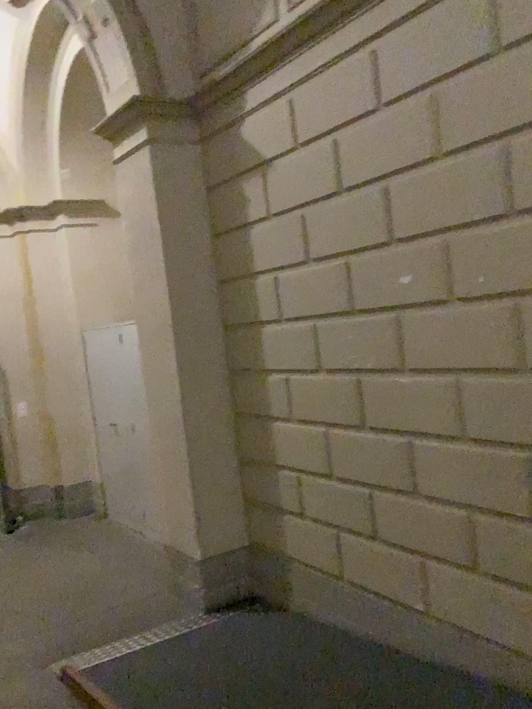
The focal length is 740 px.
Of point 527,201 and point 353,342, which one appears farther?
point 353,342

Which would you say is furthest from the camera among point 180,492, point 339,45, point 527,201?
point 180,492

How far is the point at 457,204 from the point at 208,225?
6.83 feet

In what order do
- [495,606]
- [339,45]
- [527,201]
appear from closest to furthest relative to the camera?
[527,201], [495,606], [339,45]

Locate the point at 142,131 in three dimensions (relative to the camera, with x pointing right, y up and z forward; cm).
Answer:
(-73, 131, 440)

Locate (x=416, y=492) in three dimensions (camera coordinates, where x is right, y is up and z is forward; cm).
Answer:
(67, -61, 324)

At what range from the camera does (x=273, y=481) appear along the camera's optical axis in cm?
437

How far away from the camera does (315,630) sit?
3.88 meters

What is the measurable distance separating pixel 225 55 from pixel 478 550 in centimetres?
306

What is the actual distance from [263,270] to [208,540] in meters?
1.74

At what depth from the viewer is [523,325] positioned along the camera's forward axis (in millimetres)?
2632

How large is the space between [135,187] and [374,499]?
2.36m

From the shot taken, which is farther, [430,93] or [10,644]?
[10,644]

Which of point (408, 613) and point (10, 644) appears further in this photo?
point (10, 644)

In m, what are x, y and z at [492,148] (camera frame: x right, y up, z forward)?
(0.82, 0.74, 2.66)

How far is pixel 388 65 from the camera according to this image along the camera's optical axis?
309cm

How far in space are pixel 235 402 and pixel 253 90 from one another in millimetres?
1818

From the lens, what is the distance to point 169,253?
15.1 feet

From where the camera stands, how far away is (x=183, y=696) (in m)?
3.31

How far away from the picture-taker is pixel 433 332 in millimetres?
3036

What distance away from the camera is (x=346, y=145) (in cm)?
339

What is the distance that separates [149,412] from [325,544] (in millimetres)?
1602

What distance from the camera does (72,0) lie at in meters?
4.41
